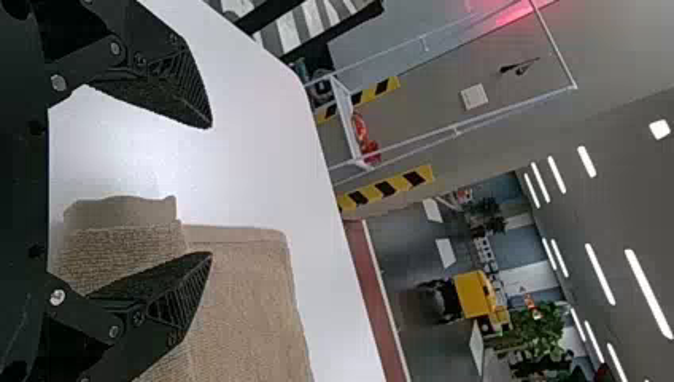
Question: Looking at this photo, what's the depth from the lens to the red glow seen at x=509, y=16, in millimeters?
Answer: 1960 mm

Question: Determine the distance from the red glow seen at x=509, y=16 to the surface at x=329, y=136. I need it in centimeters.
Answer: 127.5 cm

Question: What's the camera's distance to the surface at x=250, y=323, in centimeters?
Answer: 29.4 cm

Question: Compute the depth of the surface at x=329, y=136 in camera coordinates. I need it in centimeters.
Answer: 234.3 cm

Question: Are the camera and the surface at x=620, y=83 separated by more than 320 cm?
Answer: no

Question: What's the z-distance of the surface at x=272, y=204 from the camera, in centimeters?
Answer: 39.0 cm

